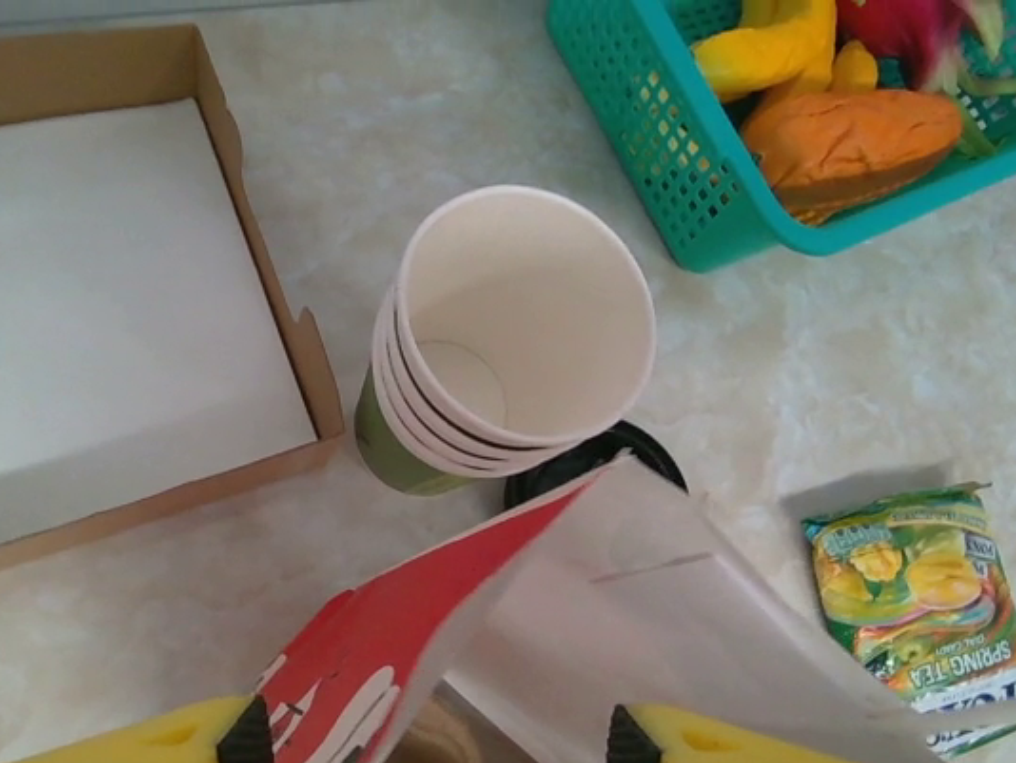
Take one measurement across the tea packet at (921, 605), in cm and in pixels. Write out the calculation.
True size ~ 11.9 cm
Edge pixels: (890, 498), (951, 710)
Size in pixels = sqrt((951 - 890)**2 + (710 - 498)**2) = 221 px
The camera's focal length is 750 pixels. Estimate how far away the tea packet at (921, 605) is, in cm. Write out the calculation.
Distance = focal length * true size / size in pixels = 750 * 11.9 / 221 = 40.4 cm
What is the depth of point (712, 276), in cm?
46.0
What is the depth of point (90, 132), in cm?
36.3
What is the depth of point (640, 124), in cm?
41.7
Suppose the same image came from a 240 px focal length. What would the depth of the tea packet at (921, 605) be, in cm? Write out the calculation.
Distance = focal length * true size / size in pixels = 240 * 11.9 / 221 = 12.9 cm
